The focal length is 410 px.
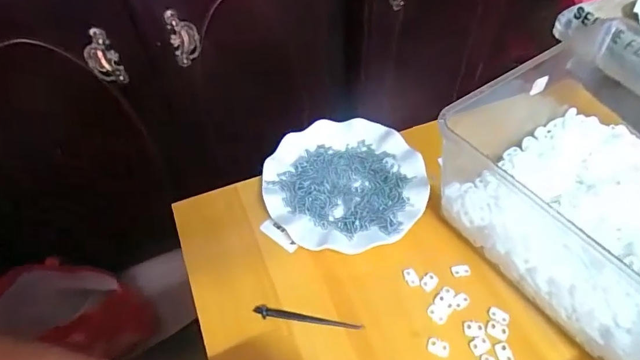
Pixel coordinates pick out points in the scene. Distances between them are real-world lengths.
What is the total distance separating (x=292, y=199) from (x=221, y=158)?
1.240ft

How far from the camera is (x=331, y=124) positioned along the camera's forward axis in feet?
1.706

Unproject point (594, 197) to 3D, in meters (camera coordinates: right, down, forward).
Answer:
(0.296, 0.019, 0.429)

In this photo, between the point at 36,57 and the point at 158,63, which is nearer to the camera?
the point at 36,57

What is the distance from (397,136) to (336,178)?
94mm

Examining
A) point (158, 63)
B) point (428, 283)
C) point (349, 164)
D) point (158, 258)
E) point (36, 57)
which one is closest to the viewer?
point (428, 283)

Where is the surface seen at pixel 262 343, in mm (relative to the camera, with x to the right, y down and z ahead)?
(-52, 150, 380)

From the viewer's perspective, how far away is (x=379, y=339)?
37.7 centimetres

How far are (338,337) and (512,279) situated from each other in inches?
6.93

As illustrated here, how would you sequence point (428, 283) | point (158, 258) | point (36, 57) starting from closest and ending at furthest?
point (428, 283) < point (36, 57) < point (158, 258)

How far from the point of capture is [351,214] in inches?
17.68

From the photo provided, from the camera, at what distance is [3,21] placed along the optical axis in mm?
533

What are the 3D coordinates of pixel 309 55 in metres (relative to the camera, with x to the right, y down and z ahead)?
(-0.019, -0.223, 0.746)

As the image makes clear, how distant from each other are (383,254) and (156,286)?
691mm

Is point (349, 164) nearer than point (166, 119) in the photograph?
Yes

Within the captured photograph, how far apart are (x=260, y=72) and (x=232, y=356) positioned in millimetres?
498

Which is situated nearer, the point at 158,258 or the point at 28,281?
the point at 28,281

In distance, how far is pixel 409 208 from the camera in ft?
1.459

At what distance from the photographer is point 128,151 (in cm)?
72.6

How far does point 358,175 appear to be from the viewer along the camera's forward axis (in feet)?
1.597

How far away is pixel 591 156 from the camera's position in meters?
0.466

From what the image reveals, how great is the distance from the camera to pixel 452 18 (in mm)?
777

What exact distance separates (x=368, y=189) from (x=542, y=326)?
0.222 m
